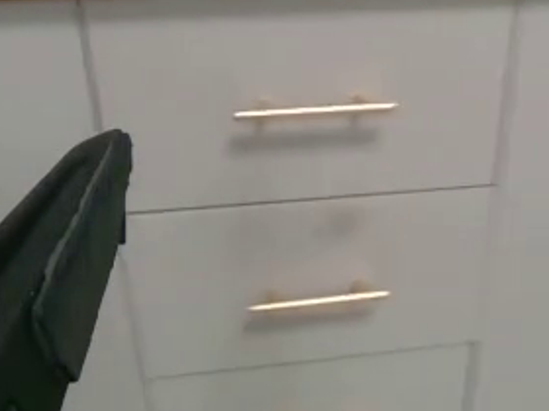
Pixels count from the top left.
> How far off is the drawers at pixel x=316, y=112 from whoever took this picture?
625 millimetres
> Depth to pixel x=177, y=202, please.
683 millimetres
> From this vantage point, how far off is pixel x=40, y=161?
642 millimetres
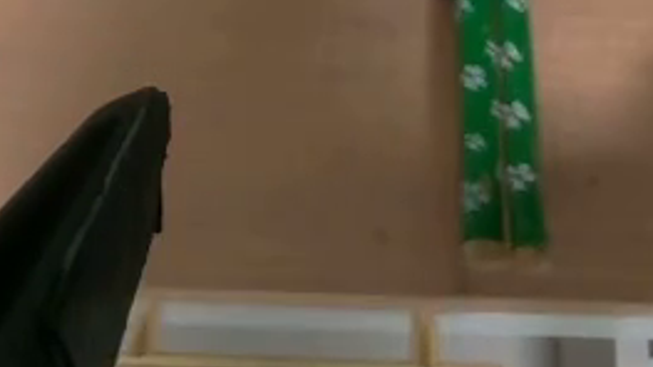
> How far off is pixel x=309, y=83 from whoever took this picture?
175 millimetres
> Depth to pixel x=319, y=65, please.
176 millimetres
> From this vantage point, how far off is pixel x=616, y=182?
166 millimetres
